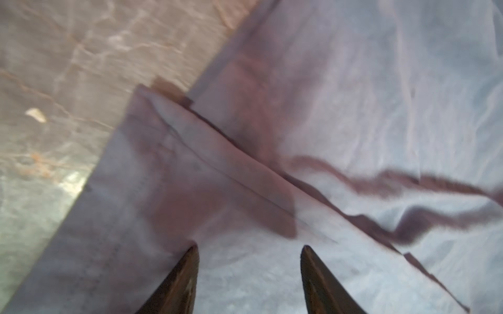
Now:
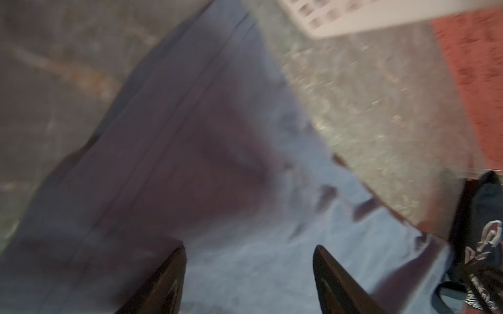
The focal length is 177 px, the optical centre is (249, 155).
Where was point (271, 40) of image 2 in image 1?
out of view
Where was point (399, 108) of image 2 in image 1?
out of view
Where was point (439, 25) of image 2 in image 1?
out of view
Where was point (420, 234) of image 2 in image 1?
out of view
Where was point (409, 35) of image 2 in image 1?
out of view
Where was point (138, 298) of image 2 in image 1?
on the gripper
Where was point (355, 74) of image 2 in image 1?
out of view
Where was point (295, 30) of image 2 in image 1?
out of view
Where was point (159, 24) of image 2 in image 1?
out of view
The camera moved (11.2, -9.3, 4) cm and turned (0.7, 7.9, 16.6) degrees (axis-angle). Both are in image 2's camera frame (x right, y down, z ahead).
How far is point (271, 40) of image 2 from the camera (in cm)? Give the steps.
Same point in image 1: out of view, so can't triangulate
Depth ≈ 12.7 cm
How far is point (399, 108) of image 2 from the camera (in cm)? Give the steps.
Same point in image 1: out of view, so can't triangulate
Depth ≈ 23.1 cm
